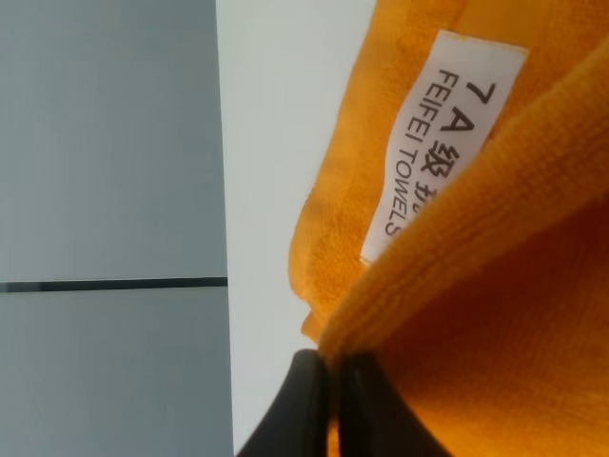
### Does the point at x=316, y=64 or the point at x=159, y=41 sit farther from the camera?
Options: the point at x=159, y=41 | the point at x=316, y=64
the point at x=159, y=41

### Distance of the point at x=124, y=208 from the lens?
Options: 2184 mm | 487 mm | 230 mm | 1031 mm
487 mm

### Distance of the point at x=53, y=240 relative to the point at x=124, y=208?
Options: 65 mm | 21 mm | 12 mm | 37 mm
65 mm

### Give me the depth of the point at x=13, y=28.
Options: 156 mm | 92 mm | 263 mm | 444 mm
444 mm

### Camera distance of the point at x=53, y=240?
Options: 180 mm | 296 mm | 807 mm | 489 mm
489 mm

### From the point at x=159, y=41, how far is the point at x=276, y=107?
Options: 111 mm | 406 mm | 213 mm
213 mm

